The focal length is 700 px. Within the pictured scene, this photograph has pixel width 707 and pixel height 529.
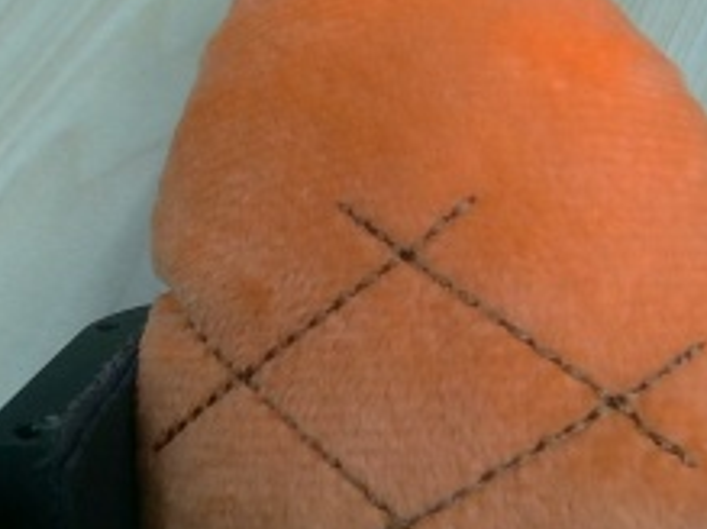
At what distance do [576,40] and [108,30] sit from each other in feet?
0.421

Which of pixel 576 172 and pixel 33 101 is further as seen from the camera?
pixel 33 101

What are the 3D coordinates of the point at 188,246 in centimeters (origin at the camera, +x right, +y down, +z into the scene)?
(-1.7, -0.2, 7.2)

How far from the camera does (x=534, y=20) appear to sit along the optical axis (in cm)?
7.2

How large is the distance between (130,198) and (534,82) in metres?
0.107

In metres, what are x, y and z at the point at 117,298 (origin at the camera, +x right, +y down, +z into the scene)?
(-0.049, 0.007, 0.146)

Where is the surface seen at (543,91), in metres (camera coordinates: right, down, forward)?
(0.018, -0.017, 0.068)

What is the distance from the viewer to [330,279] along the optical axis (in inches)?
2.65

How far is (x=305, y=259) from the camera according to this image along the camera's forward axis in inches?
2.69

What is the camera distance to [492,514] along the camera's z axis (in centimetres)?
6.0

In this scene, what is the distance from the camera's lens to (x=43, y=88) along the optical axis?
162 mm

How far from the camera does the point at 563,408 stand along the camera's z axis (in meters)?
0.061

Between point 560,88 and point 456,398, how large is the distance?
0.032 m

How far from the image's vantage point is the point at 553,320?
6.3cm

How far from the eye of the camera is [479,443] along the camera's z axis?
0.062m

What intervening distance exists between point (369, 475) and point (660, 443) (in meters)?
0.026

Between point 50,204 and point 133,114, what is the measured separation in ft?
0.089

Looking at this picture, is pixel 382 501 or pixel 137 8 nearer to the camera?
pixel 382 501

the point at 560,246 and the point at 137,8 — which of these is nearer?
the point at 560,246

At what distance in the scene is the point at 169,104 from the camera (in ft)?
0.527
